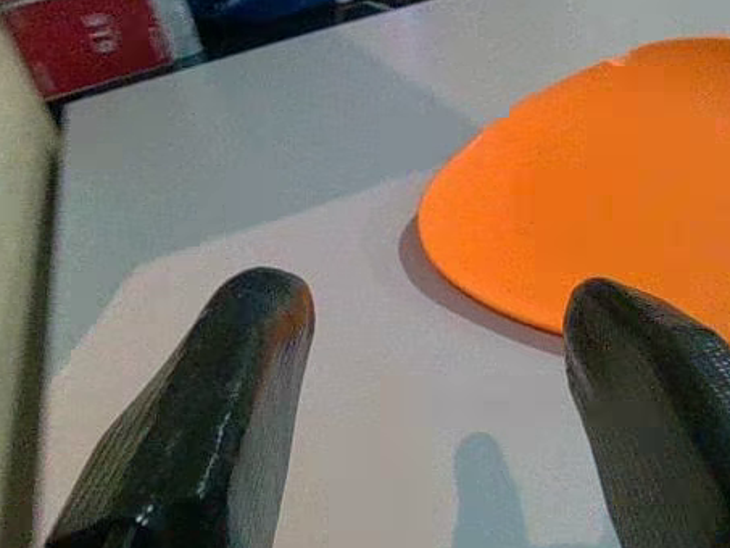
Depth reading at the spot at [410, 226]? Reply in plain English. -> The spot at [410, 226] sits about 369mm away.
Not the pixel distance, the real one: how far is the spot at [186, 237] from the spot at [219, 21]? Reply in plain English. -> Around 496mm.
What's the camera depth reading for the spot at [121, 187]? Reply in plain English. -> That's 501mm.
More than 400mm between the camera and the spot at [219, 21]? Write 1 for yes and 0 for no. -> 1
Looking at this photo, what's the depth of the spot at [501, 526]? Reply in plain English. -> Approximately 213mm.
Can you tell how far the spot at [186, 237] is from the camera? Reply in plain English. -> I'd estimate 418mm.
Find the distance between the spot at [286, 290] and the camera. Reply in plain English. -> Roughly 93mm.
